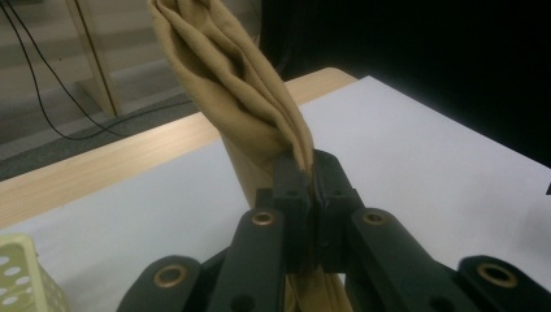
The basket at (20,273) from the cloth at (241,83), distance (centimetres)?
Measured point to point, the basket at (20,273) and the cloth at (241,83) are 24.5 centimetres apart.

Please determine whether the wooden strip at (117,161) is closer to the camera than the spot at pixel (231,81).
no

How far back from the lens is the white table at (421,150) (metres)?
The distance between the lens and the white table at (421,150) is 0.461 metres.

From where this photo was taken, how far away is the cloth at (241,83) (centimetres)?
The range from the camera to the cloth at (241,83) is 10.8 centimetres.

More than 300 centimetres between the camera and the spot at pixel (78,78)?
no

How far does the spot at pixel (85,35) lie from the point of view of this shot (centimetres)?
Looking through the camera, the spot at pixel (85,35) is about 115.6 centimetres away.

